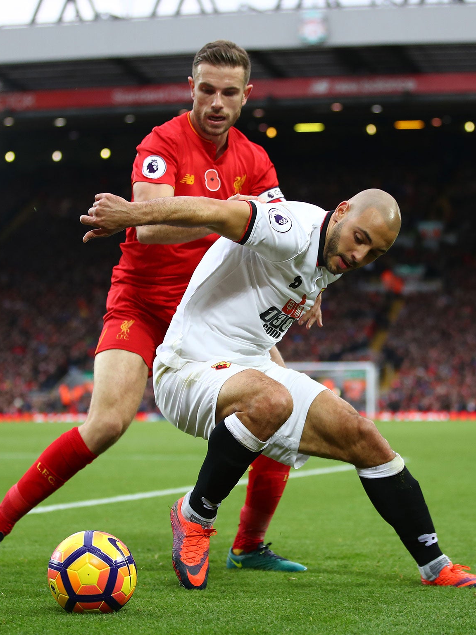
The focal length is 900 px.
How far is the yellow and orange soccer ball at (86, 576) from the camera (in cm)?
308.2
